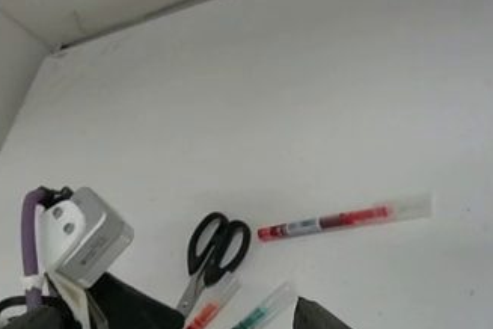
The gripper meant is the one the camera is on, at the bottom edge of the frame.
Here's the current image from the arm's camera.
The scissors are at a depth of 0.53 m.
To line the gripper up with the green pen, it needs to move 0.07 m right.
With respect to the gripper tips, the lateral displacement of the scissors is 0.02 m right.
